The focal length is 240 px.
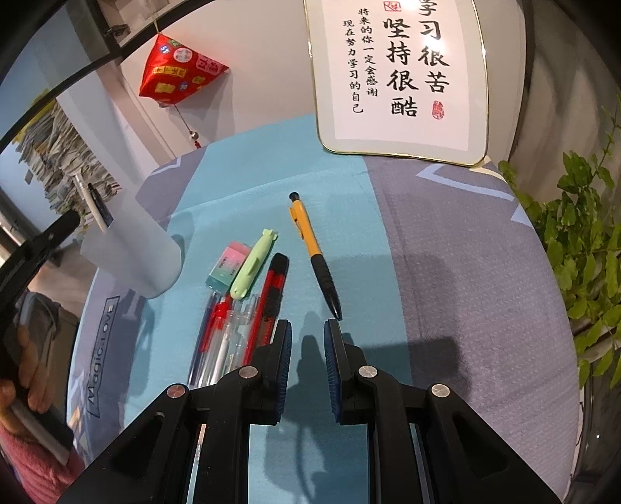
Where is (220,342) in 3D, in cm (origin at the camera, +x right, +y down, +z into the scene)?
(-6.8, 6.0, 16.8)

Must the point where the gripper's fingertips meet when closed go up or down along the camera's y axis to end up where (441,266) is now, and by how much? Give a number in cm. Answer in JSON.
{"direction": "up", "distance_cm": 3.5}

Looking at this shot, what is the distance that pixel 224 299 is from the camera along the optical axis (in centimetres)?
18.8

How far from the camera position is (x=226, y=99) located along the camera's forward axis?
18.72 inches

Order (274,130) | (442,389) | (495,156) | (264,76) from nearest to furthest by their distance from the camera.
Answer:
(442,389)
(274,130)
(264,76)
(495,156)

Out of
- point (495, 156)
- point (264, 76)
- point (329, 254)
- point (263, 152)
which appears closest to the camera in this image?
point (329, 254)

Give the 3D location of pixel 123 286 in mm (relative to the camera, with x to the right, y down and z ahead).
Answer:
(-241, 28, 243)

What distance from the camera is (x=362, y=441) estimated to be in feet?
0.371

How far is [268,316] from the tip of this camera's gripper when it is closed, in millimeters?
47

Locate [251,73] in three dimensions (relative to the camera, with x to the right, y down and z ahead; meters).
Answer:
(-0.135, -0.451, 0.416)

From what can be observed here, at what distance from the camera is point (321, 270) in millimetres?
176

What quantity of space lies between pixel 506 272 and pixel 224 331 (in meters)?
0.226

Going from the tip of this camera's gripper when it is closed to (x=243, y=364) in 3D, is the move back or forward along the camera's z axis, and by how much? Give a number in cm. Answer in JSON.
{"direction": "forward", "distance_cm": 2.2}

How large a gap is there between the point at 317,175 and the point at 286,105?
0.400 metres

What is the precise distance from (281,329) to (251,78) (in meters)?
0.585

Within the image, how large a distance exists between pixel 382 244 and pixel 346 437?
14.3 centimetres

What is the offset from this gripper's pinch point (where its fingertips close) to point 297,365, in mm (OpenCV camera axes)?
(-9, 31, 21)

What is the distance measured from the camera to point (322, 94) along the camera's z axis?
0.717 ft

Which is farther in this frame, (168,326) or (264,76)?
(264,76)

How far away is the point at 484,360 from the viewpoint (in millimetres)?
116

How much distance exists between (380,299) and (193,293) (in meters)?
0.165

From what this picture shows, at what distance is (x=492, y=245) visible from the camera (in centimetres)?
15.4

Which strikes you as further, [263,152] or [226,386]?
[263,152]

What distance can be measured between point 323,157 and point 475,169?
175mm

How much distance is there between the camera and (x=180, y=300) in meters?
0.206

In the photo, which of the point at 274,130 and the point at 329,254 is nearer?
the point at 329,254

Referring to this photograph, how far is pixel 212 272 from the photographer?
0.633 feet
